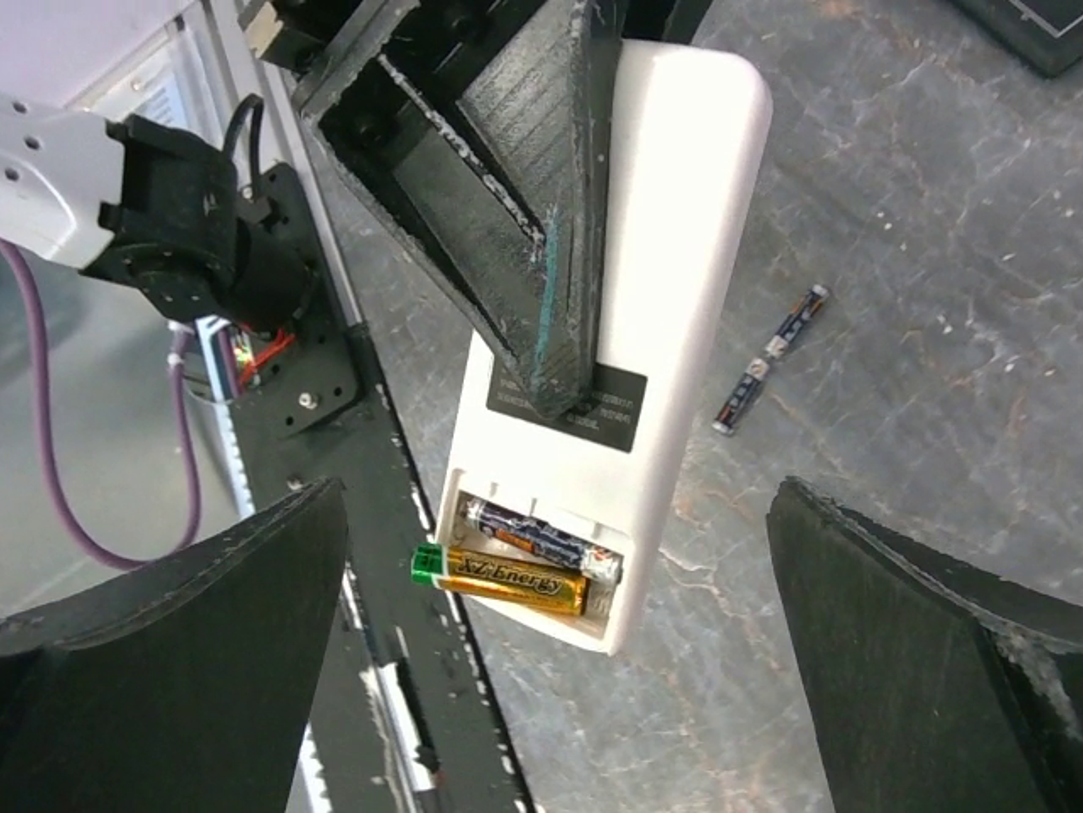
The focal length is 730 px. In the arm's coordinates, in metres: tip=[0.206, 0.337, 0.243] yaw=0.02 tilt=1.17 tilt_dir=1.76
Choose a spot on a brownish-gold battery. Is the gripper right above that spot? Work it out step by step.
Brownish-gold battery: at (545, 588)
Spot straight below the gripper: (580, 499)
Offset right in the image ≈ -0.012 m
Offset up in the image ≈ -0.020 m
Image right, in the arm's axes = (cos(yaw), sin(yaw)) = (cos(0.02), sin(0.02)) = (1.000, 0.020)
Image up, in the arm's axes = (-sin(yaw), cos(yaw)) = (-0.020, 1.000)
Move = offset right × image right + offset up × image up = -0.012 × (1.000, 0.020) + (-0.020) × (-0.020, 1.000) = (-0.012, -0.020) m
Goal = tip + move = (0.206, 0.337) + (-0.012, -0.020) = (0.194, 0.317) m
Length of the move = √((-0.012)² + (-0.020)²) = 0.023 m
Lined up (within 0.02 m)? 0.023 ≥ 0.02, so no
